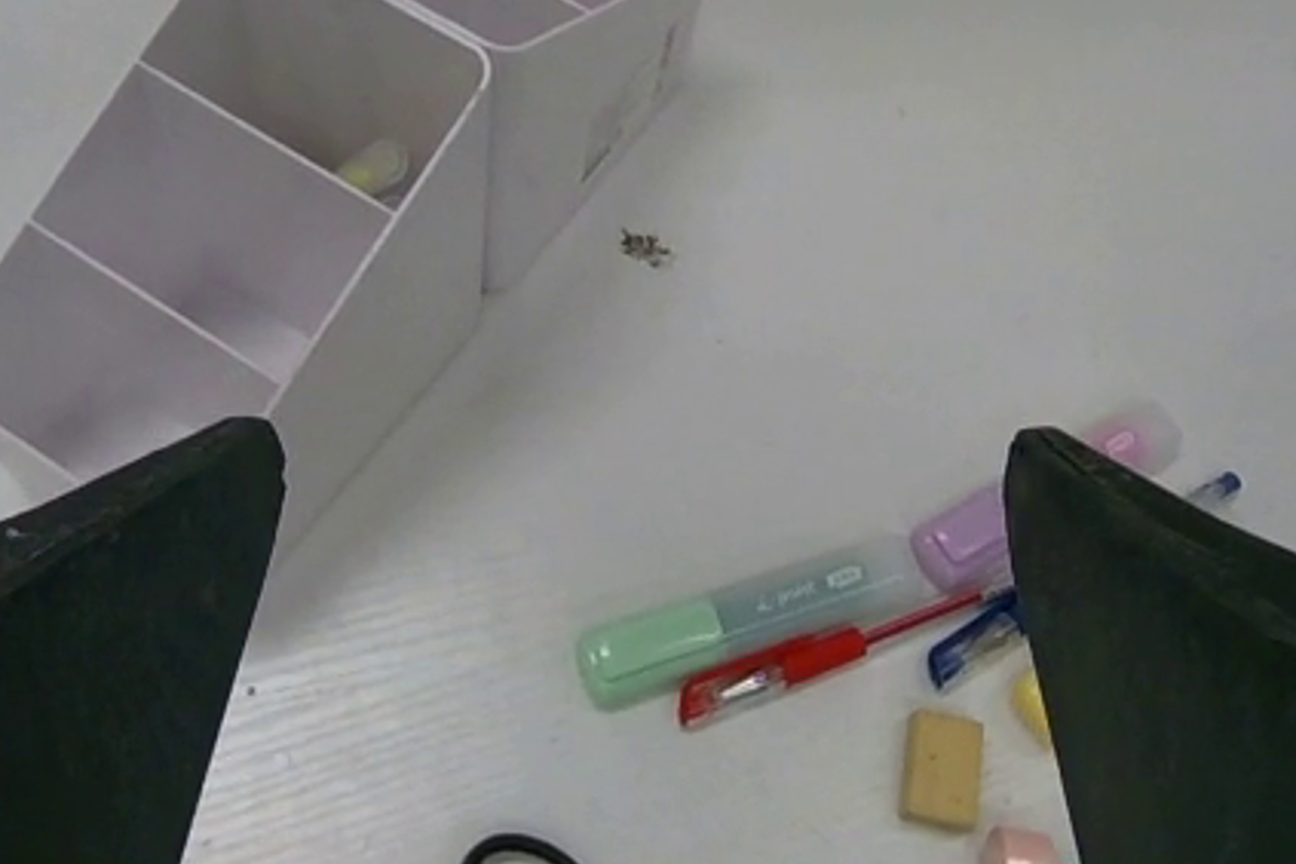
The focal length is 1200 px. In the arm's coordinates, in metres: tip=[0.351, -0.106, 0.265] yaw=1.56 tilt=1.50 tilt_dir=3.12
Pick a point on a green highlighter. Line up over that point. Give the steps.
Green highlighter: at (641, 657)
Where the gripper would land: (545, 843)
Error right in the image ≈ 0.025 m
Error up in the image ≈ 0.053 m
Image right, in the arm's axes = (cos(yaw), sin(yaw)) = (cos(1.56), sin(1.56)) = (0.011, 1.000)
Image up, in the arm's axes = (-sin(yaw), cos(yaw)) = (-1.000, 0.011)
Move = error right × image right + error up × image up = 0.025 × (0.011, 1.000) + 0.053 × (-1.000, 0.011) = (-0.053, 0.026) m
Goal = tip + move = (0.351, -0.106) + (-0.053, 0.026) = (0.298, -0.080) m
Distance to move = √((-0.053)² + 0.026²) = 0.059 m
Lined up before the move (within 0.02 m)? 0.059 ≥ 0.02, so no
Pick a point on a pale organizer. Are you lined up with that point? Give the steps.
Pale organizer: at (197, 191)
Where the gripper would land: (545, 843)
Error right in the image ≈ -0.126 m
Error up in the image ≈ 0.176 m
Image right, in the arm's axes = (cos(yaw), sin(yaw)) = (cos(1.56), sin(1.56)) = (0.011, 1.000)
Image up, in the arm's axes = (-sin(yaw), cos(yaw)) = (-1.000, 0.011)
Move = error right × image right + error up × image up = -0.126 × (0.011, 1.000) + 0.176 × (-1.000, 0.011) = (-0.177, -0.124) m
Goal = tip + move = (0.351, -0.106) + (-0.177, -0.124) = (0.174, -0.230) m
Distance to move = √((-0.177)² + (-0.124)²) = 0.216 m
Lined up (within 0.02 m)? 0.216 ≥ 0.02, so no
